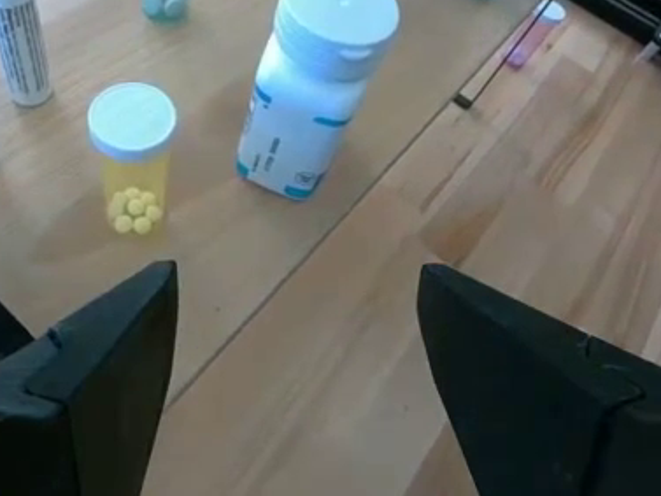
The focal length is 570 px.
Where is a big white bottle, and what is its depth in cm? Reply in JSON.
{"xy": [337, 6], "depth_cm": 17.8}
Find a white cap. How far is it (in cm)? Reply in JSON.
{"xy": [132, 114], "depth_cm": 17.0}
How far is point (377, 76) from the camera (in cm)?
28.1
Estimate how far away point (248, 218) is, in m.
0.23
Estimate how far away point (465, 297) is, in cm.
8.8
